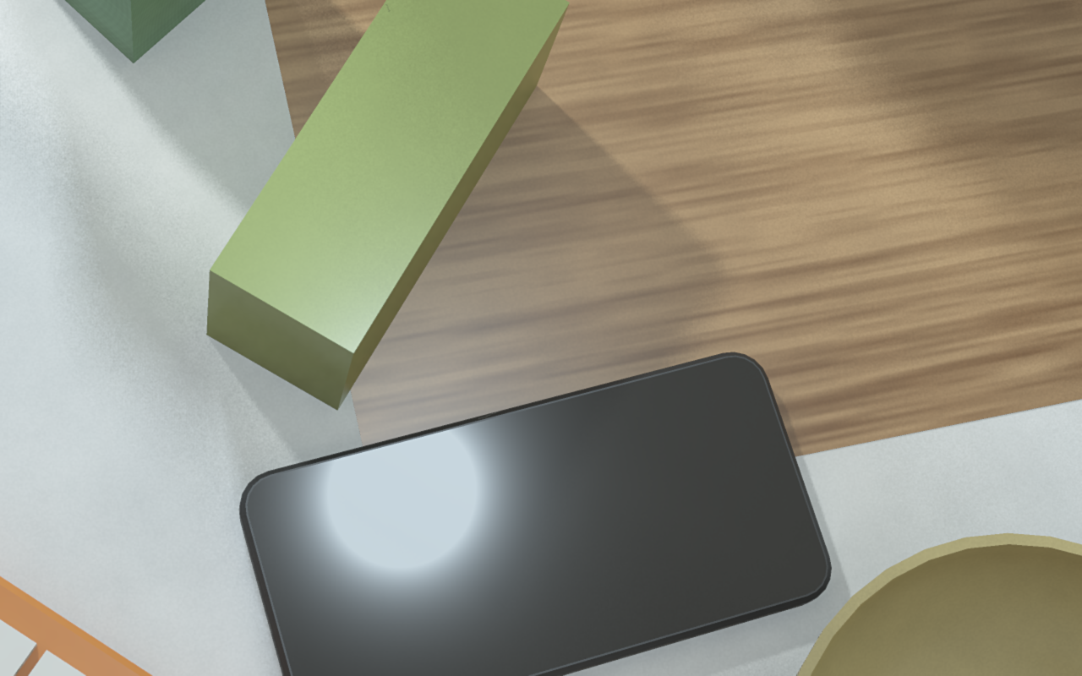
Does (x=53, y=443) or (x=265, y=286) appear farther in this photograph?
(x=53, y=443)

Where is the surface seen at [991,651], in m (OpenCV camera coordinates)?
(0.123, 0.086, 0.577)

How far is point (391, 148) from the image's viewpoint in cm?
54.1

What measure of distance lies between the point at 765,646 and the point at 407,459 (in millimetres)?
110

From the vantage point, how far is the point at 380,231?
534 millimetres

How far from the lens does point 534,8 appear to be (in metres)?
0.560

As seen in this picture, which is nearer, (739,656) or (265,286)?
(265,286)

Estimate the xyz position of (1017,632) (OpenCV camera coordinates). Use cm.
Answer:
(13.0, 8.0, 57.6)

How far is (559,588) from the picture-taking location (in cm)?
56.1

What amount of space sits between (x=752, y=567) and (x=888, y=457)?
5.6 cm

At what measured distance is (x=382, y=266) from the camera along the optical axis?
20.91 inches

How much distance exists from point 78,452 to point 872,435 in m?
0.220

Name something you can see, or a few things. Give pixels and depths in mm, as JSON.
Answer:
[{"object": "block", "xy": [375, 185], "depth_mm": 537}]

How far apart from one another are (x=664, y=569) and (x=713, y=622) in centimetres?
1.9

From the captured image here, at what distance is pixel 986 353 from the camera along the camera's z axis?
611mm

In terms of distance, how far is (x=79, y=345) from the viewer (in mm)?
568

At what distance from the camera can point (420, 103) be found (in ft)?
1.792
